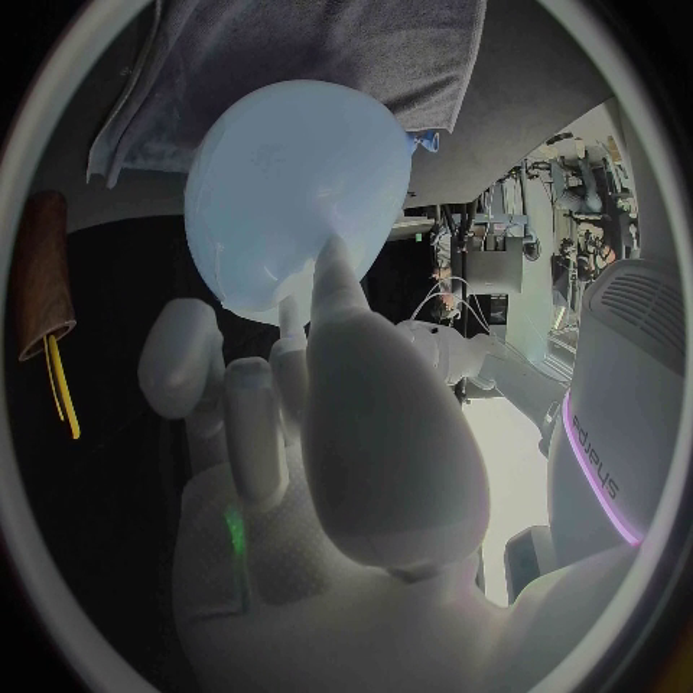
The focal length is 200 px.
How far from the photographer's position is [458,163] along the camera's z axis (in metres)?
0.268

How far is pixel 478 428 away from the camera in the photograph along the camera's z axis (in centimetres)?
182.9

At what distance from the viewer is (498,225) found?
99.3 centimetres

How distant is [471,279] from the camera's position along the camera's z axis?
1.194 m

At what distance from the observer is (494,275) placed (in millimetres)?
1109

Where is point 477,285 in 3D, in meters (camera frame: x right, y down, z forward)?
(0.988, -0.355, 1.188)

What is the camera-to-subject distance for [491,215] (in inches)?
37.55

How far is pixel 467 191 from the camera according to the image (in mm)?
402

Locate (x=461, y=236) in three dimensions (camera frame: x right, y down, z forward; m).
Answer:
(0.477, -0.350, 0.642)

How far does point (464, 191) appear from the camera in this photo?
403 millimetres

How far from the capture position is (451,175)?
0.321 m
